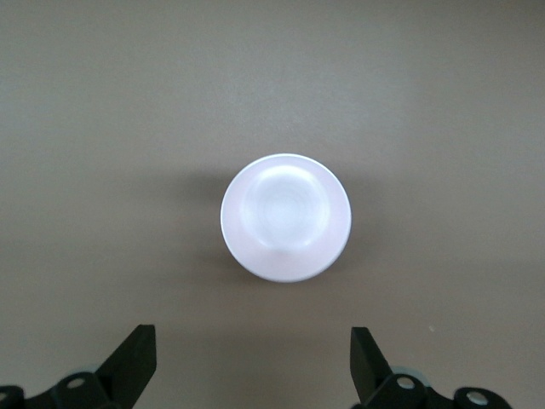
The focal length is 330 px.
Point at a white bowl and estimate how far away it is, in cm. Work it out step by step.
Position in the image: (286, 216)
Opposite edges: (220, 218), (350, 218)
Size in the image = 350 − 220 = 130 px
Physical size ≈ 12.6 cm
Depth = focal length × physical size / size in the image = 330 × 12.6 / 130 = 32.0 cm
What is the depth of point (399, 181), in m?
0.34
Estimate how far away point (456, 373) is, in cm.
37.8
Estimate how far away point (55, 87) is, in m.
0.32
